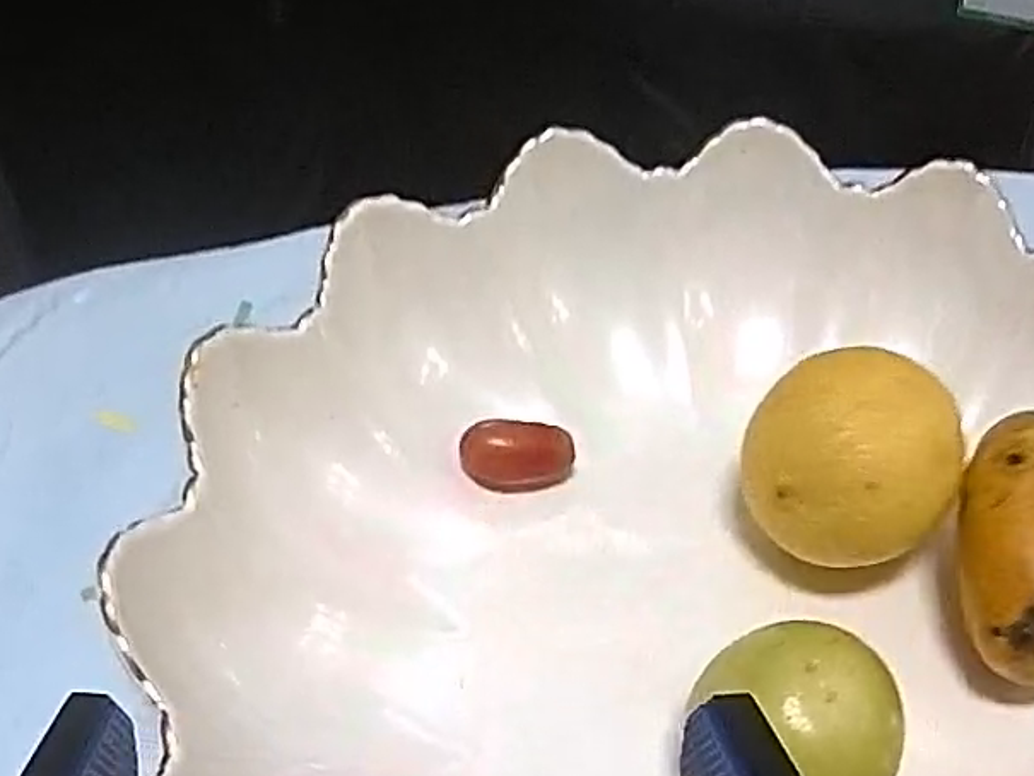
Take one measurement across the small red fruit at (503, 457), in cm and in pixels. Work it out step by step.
Actual span ~ 3.1 cm
Endpoints: (458, 457), (575, 457)
Span in pixels = 575 - 458 = 117 px
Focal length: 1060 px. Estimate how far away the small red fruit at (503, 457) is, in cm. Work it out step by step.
Depth = focal length * actual span / span in pixels = 1060 * 3.1 / 117 = 28.1 cm
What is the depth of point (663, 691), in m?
0.241
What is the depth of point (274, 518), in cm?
24.1
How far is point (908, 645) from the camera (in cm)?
24.0
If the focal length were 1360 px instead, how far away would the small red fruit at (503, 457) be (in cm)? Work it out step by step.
Depth = focal length * actual span / span in pixels = 1360 * 3.1 / 117 = 36.0 cm
